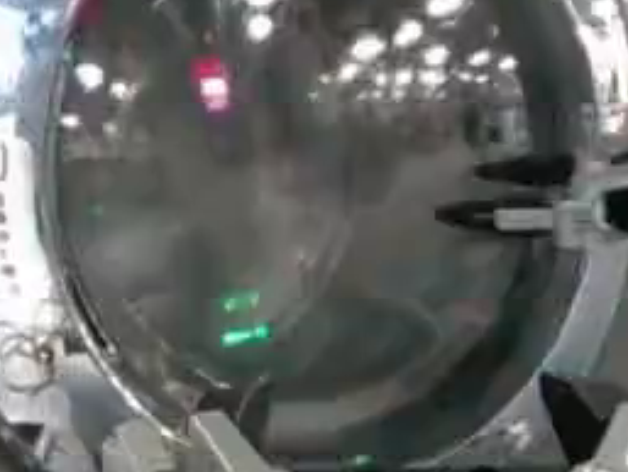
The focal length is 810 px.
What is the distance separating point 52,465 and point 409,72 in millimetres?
372

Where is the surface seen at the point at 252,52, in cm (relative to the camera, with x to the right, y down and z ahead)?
(-4.4, -13.6, 59.5)

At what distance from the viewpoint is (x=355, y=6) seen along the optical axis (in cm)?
60.6

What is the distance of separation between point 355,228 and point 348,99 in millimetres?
101

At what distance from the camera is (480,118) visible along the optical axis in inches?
24.72

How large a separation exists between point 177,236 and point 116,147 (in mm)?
76

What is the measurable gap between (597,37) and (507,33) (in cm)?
6.9

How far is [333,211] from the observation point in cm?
62.8

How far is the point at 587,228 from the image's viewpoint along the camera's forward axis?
14.70 inches

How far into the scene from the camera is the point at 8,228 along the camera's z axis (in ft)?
1.651

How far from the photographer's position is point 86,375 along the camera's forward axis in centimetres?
51.9

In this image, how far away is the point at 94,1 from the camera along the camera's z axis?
1.718 ft

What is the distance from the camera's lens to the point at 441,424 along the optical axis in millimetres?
592

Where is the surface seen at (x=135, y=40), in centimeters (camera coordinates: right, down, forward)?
(-12.2, -13.6, 56.2)

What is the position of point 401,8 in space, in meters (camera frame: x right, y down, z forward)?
(0.069, -0.175, 0.611)

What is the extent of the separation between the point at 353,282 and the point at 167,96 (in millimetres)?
198

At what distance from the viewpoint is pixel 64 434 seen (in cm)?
51.6

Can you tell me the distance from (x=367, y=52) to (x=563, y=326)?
0.258 metres
